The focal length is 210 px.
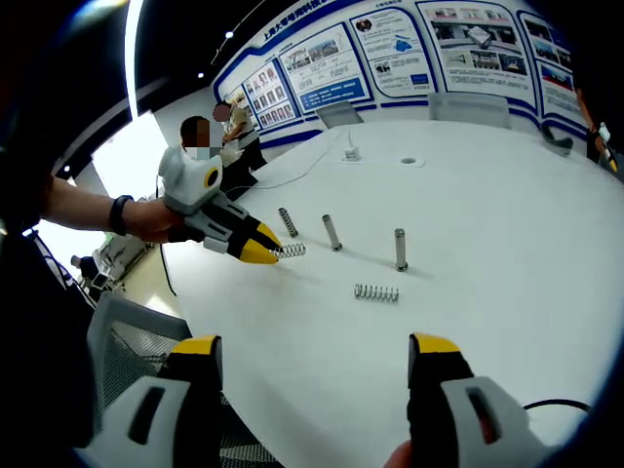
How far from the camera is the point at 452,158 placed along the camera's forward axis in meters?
0.415

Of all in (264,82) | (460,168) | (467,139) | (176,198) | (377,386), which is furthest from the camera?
(264,82)

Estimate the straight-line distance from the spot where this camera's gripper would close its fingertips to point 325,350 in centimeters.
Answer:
8.7

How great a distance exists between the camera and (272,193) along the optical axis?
0.583 metres

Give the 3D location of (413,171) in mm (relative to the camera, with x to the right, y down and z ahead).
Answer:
(226, -163, 418)

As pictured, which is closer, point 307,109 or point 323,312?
point 323,312

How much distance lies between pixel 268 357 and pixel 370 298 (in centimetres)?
13.6

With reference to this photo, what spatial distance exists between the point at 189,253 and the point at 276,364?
0.437 meters

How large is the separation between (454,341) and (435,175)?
35.9 centimetres

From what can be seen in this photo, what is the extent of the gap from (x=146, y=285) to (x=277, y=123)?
130.33 inches

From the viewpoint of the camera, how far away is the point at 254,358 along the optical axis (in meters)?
0.209

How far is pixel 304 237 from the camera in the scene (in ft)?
1.185

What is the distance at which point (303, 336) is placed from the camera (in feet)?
0.705

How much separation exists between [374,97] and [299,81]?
1.134 meters

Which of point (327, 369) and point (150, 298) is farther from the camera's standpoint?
point (150, 298)

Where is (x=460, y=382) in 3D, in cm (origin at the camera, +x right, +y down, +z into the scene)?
(5.8, 5.7, 5.2)

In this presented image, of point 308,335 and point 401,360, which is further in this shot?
point 308,335

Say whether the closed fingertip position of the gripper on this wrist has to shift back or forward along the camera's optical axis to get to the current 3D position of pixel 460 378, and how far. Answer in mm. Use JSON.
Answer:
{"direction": "back", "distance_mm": 71}

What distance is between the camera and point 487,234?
220 millimetres

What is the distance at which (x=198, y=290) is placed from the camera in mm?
350

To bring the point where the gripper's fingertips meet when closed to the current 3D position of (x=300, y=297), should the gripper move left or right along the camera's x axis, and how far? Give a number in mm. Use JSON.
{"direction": "left", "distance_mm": 24}

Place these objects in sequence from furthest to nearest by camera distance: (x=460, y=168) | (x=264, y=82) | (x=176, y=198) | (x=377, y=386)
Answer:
(x=264, y=82)
(x=460, y=168)
(x=176, y=198)
(x=377, y=386)

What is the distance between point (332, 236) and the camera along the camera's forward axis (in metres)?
0.293

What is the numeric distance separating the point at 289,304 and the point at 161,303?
2.256m

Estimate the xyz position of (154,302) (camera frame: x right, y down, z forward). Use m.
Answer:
(-1.866, 0.707, 1.750)

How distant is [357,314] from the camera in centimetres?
21.6

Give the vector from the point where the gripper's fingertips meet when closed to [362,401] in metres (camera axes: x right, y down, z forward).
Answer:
(0.037, 0.082, 0.015)
